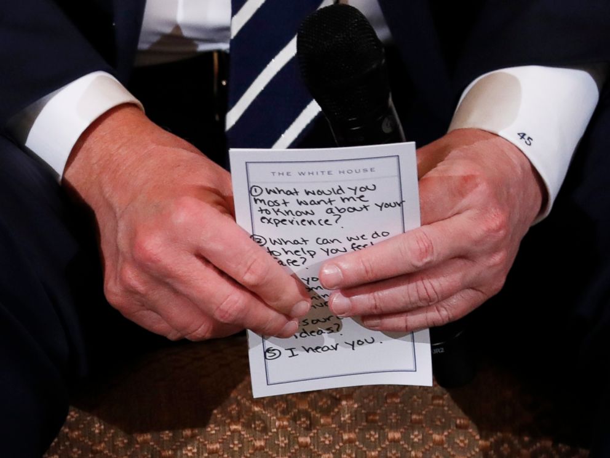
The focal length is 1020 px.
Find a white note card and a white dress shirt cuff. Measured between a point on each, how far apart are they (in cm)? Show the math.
White note card: pixel (318, 233), depth ≈ 59.2 cm
White dress shirt cuff: pixel (534, 114), depth ≈ 68.1 cm
Gap across the image ≈ 16.5 cm
Depth gap = 68.1 - 59.2 = 8.9 cm
Total distance = √(gap across the image² + depth gap²) = √(16.5² + 8.9²) = 18.7 cm
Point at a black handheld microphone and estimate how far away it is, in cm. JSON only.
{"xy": [367, 120], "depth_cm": 58.9}
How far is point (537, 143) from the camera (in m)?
0.672
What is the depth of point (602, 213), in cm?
68.8
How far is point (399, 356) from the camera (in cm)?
64.8
